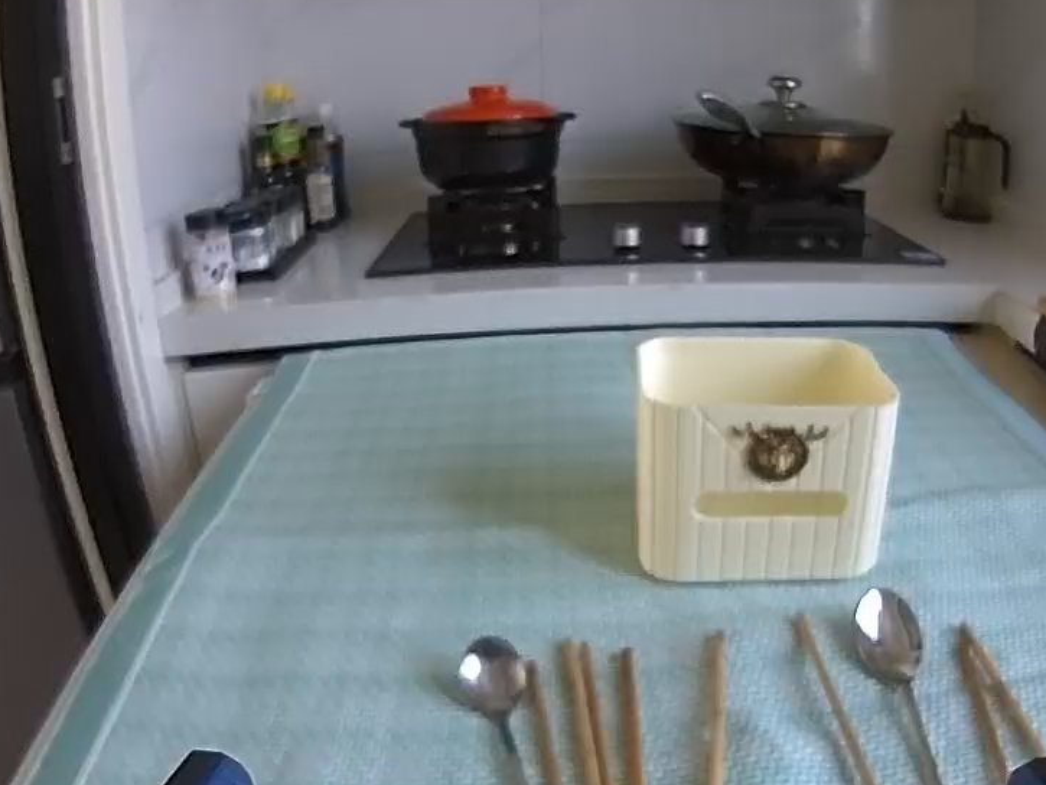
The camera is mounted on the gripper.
More than 10 centimetres wide: is that true of the cream utensil holder seen at (x=762, y=442)?
[A] No
[B] Yes
B
